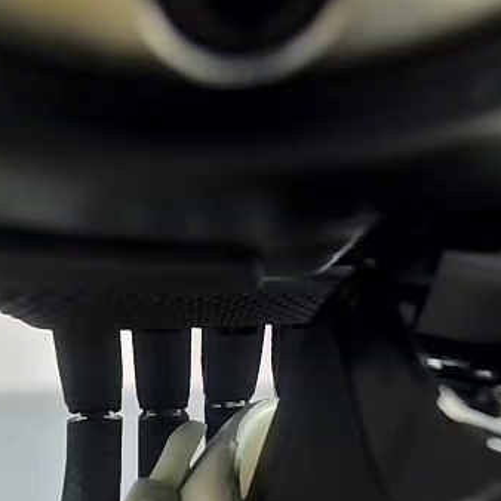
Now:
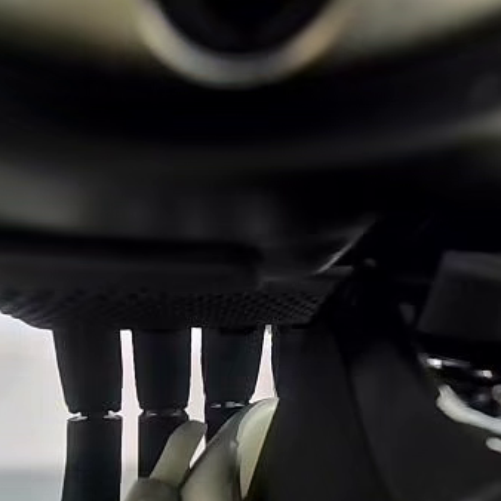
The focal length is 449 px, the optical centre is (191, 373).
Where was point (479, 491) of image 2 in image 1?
on the gripper
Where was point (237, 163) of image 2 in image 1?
on the gripper
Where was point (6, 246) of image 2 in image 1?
on the gripper
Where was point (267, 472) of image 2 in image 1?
on the gripper
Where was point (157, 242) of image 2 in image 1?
on the gripper
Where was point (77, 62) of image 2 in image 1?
on the gripper
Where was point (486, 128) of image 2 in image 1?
on the gripper
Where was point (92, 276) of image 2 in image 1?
on the gripper
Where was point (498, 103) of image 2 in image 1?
on the gripper
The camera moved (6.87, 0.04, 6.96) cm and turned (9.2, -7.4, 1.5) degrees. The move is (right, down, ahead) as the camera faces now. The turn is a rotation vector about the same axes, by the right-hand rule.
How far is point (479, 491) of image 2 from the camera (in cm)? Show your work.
Match in image 1: it moves with the camera, so can't triangulate
Depth by eye ≈ 5.6 cm
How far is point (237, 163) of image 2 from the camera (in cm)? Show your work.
Match in image 1: it moves with the camera, so can't triangulate
Depth by eye ≈ 5.0 cm
